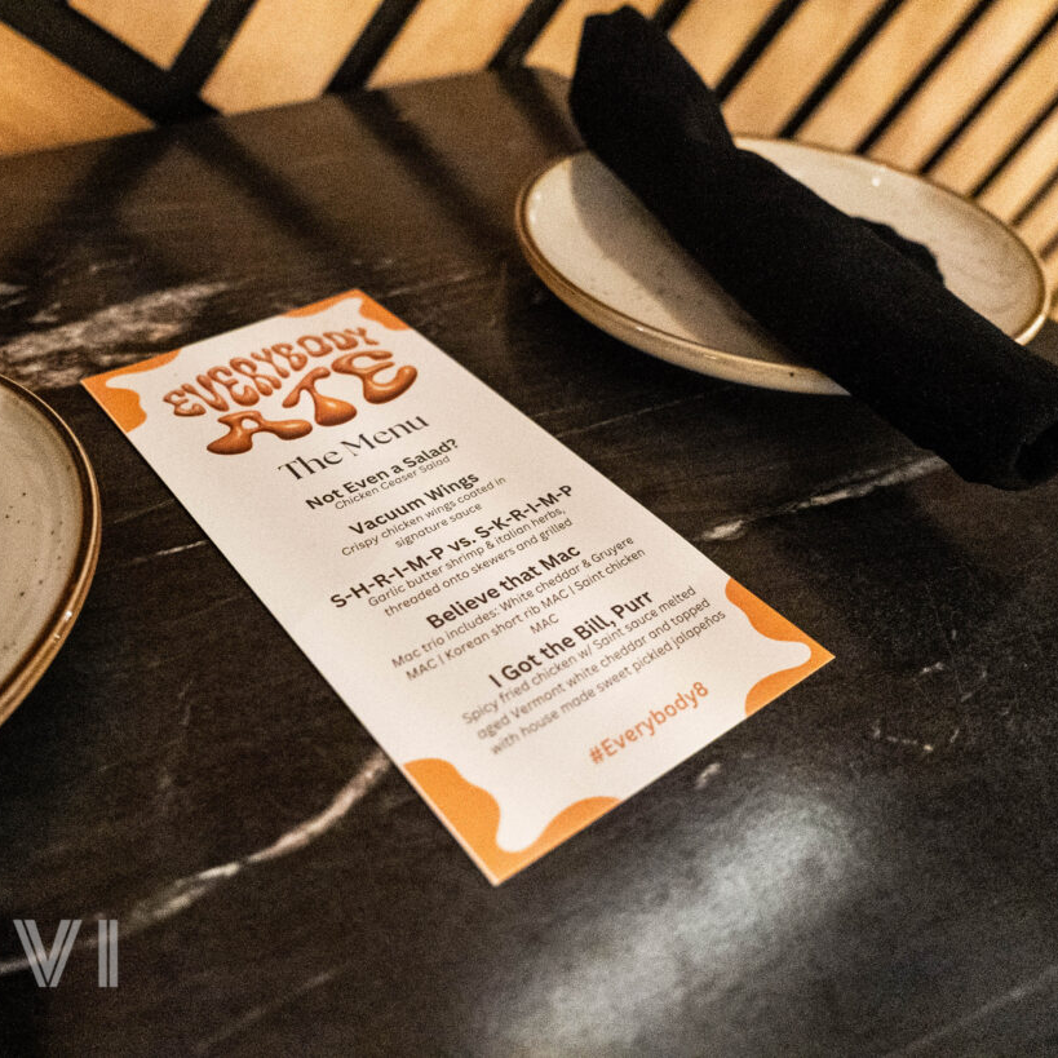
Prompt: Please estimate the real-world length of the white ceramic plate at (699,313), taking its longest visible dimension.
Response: About 19.1 centimeters

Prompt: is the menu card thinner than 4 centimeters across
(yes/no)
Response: No

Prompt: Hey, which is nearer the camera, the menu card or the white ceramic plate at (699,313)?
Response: The menu card

